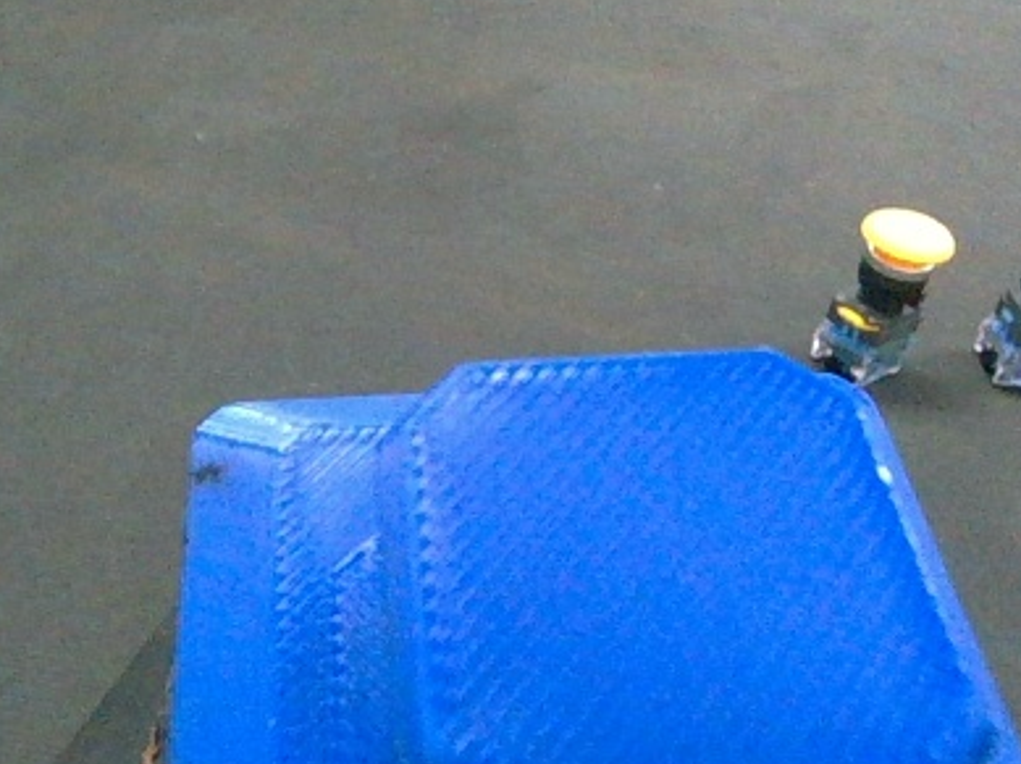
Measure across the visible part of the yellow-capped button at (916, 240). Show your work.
True size ≈ 3.8 cm
Endpoints: (863, 230), (953, 248)
Size in pixels = √((953 − 863)² + (248 − 230)²) = 92 px
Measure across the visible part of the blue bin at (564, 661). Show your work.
True size ≈ 4.8 cm
Endpoints: (177, 661), (982, 661)
Size in pixels = 982 − 177 = 805 px
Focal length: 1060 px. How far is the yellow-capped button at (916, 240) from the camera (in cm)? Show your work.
Depth = focal length × true size ÷ size in pixels = 1060 × 3.8 ÷ 92 = 43.8 cm
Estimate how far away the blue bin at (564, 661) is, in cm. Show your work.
Depth = focal length × true size ÷ size in pixels = 1060 × 4.8 ÷ 805 = 6.3 cm
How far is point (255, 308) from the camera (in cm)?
51.8
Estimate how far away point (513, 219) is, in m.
0.604
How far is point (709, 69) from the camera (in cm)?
81.3
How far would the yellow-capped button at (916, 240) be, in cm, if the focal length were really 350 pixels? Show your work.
Depth = focal length × true size ÷ size in pixels = 350 × 3.8 ÷ 92 = 14.5 cm
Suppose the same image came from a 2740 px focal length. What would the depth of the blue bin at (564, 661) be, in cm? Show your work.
Depth = focal length × true size ÷ size in pixels = 2740 × 4.8 ÷ 805 = 16.3 cm
